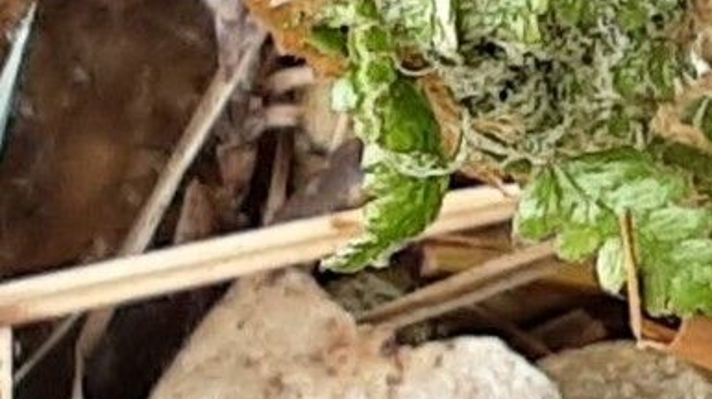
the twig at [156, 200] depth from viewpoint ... 0.28 metres
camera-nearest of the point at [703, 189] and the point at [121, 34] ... the point at [703, 189]
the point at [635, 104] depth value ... 0.19 metres
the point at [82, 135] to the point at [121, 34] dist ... 0.01 metres
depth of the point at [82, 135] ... 0.28 metres
